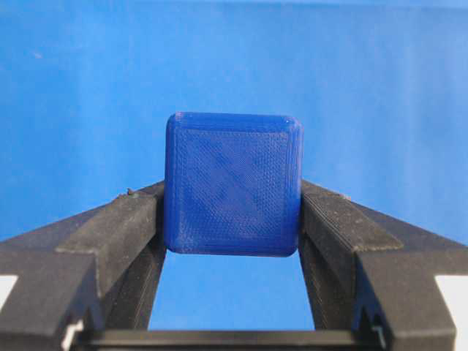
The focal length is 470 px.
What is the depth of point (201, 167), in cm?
12.9
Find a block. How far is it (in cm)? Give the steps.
Position in the image: (232, 179)
Edges: (230, 253), (235, 114)
Size in the image = sqrt((235 - 230)**2 + (253 - 114)**2) = 139 px
Actual size ~ 3.9 cm
Depth = focal length * actual size / size in the image = 470 * 3.9 / 139 = 13.2 cm
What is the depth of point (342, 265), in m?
0.099
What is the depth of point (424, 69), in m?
0.339
